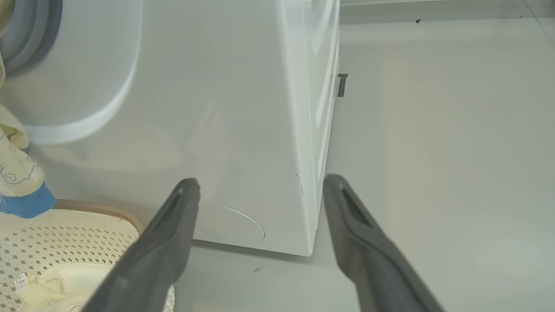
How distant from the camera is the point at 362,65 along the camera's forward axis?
28.15 inches

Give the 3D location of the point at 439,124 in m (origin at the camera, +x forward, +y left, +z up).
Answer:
(0.570, -0.293, 0.057)

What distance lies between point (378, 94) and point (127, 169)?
0.51 meters

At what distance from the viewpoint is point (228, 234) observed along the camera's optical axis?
0.41m

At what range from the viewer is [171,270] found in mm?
79

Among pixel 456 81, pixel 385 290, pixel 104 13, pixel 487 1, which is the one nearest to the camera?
pixel 385 290

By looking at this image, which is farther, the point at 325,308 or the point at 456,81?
the point at 456,81

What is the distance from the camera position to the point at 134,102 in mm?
242

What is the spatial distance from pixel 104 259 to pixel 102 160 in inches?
8.56

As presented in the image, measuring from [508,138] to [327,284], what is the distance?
1.299 ft

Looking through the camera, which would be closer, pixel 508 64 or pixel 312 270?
pixel 312 270

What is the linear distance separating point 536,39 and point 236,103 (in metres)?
0.80

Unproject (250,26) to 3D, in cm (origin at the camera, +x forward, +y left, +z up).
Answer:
(17.2, 1.5, 7.3)

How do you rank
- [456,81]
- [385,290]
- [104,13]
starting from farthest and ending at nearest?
[456,81] → [104,13] → [385,290]

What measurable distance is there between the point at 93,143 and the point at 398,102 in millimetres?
538

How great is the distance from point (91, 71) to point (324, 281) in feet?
1.19

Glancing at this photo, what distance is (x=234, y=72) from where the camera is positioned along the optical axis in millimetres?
199

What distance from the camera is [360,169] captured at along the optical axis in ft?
1.74

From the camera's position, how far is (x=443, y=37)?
738 mm

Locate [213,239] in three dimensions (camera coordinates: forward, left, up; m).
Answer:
(0.438, 0.090, -0.117)

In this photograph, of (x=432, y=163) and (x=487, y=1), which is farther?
(x=487, y=1)

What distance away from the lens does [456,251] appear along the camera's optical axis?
1.388 ft

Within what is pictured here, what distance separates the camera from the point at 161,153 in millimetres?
292
